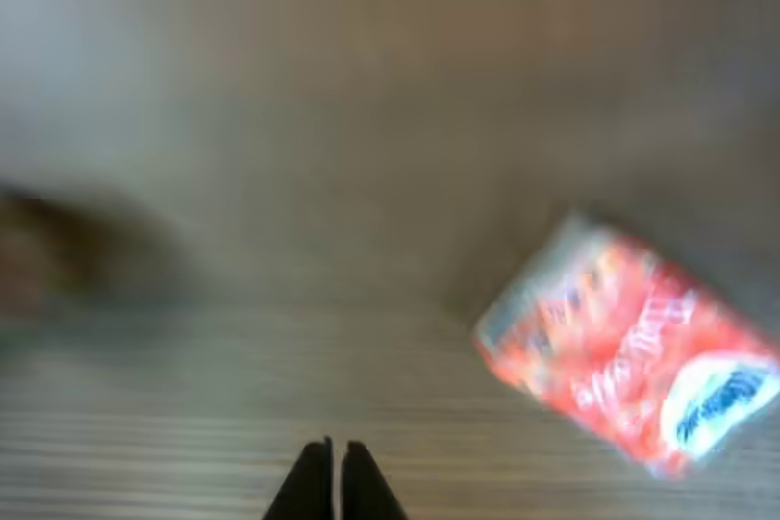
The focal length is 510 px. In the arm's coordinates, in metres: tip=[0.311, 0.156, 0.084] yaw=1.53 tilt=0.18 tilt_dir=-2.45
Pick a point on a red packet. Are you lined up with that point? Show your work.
Red packet: at (608, 334)
Spot straight below the gripper: (369, 301)
Error right in the image ~ 0.072 m
Error up in the image ~ 0.003 m
Image right, in the arm's axes = (cos(yaw), sin(yaw)) = (cos(1.53), sin(1.53)) = (0.041, 0.999)
Image up, in the arm's axes = (-sin(yaw), cos(yaw)) = (-0.999, 0.041)
Move = error right * image right + error up * image up = 0.072 * (0.041, 0.999) + 0.003 * (-0.999, 0.041) = (0.000, 0.072) m
Target = tip + move = (0.311, 0.156) + (0.000, 0.072) = (0.311, 0.228) m
Distance to move = sqrt(0.000**2 + 0.072**2) = 0.072 m
Lined up (within 0.02 m)? 0.072 >= 0.02, so no
